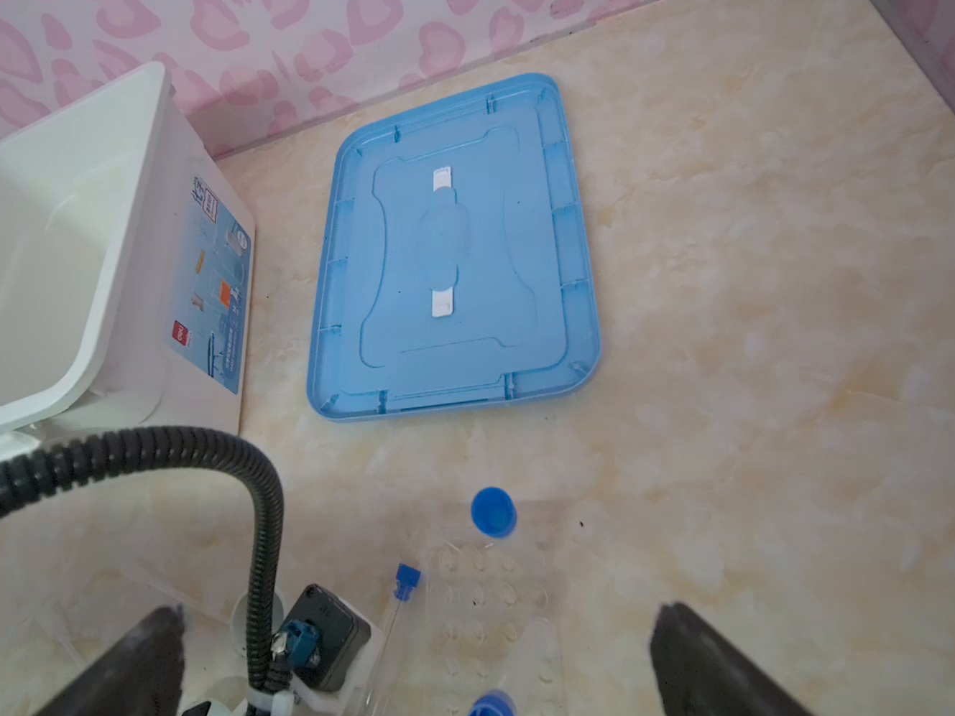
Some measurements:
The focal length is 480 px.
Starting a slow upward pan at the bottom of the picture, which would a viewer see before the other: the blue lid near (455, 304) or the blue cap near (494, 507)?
The blue cap.
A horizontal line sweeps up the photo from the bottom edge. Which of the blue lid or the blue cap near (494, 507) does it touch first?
The blue cap.
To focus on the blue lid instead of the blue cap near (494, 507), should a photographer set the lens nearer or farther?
Farther.
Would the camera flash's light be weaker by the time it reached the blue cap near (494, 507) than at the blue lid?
No.
